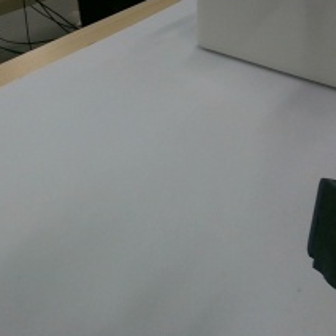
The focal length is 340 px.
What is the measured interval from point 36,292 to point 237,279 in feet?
0.401

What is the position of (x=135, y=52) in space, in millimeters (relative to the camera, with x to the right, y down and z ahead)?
(-44, -152, 447)

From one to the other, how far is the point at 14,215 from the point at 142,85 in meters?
0.210

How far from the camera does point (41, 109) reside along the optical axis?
343 mm

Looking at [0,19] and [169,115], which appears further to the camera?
[0,19]

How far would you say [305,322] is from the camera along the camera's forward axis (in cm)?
20.1

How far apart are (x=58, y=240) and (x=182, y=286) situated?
8.7cm

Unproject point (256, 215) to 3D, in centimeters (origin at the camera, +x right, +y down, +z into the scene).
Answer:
(6.1, 3.4, 25.5)

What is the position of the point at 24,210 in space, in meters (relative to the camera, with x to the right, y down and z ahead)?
(-0.108, 0.032, 0.245)

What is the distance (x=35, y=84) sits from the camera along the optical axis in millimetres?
382

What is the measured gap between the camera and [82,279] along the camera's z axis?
207 millimetres

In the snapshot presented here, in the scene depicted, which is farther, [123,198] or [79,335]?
[123,198]

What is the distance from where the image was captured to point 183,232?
0.239m

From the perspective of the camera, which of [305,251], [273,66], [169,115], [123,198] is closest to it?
[305,251]

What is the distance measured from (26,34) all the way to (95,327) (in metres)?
2.168

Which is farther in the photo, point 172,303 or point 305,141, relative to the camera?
point 305,141

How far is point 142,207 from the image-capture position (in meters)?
0.254

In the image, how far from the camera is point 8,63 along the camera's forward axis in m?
0.456

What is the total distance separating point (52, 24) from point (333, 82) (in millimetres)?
2015

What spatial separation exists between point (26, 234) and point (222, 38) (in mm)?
315

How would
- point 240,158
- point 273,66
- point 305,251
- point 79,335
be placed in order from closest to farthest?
point 79,335, point 305,251, point 240,158, point 273,66

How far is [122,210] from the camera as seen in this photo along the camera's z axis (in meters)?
0.251

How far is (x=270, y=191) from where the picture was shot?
273mm
